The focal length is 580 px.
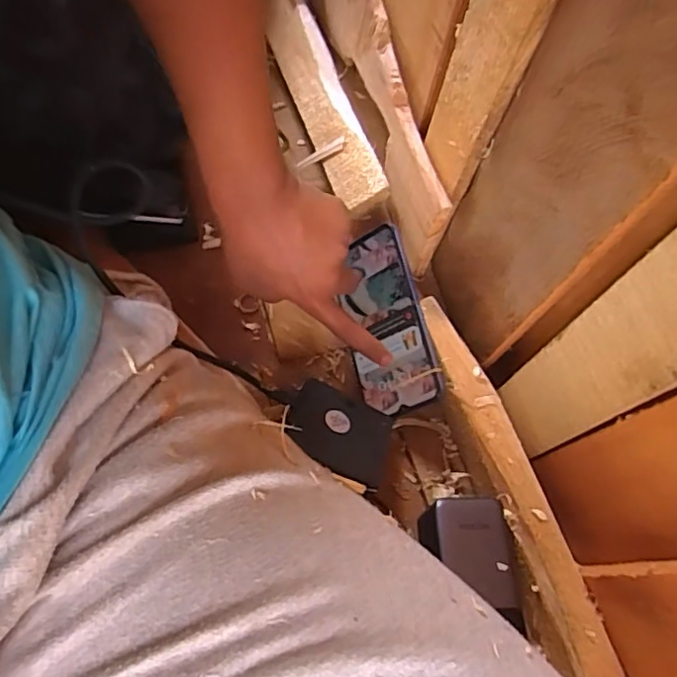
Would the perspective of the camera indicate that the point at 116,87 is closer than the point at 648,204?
No

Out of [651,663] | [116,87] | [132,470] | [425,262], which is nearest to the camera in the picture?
[132,470]

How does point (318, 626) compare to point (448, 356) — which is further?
point (448, 356)

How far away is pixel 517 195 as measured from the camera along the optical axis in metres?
0.38

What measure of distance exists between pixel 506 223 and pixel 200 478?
10.30 inches

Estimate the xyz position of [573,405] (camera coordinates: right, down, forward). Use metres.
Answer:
(0.150, 0.043, 0.373)

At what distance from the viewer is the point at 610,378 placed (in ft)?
1.09

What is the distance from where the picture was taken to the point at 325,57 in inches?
22.83

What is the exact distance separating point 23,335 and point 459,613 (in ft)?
0.83

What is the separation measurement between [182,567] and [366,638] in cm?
8.6

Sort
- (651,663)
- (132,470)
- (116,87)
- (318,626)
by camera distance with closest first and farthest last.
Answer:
(318,626)
(132,470)
(651,663)
(116,87)

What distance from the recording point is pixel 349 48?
1.830 ft

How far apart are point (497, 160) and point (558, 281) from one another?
0.317 ft

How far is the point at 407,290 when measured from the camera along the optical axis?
47.3cm

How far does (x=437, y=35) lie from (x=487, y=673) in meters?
0.42

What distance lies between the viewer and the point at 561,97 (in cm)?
32.0

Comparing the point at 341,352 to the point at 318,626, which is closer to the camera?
the point at 318,626

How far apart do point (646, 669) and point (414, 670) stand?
8.49 inches

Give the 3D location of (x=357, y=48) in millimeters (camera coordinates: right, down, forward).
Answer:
(18, -270, 543)

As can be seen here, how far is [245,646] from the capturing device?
23.9 cm

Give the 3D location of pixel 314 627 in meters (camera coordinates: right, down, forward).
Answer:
(-0.010, 0.121, 0.245)

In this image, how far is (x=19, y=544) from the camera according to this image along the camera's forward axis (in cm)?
24.9

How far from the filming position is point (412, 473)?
46.7 centimetres
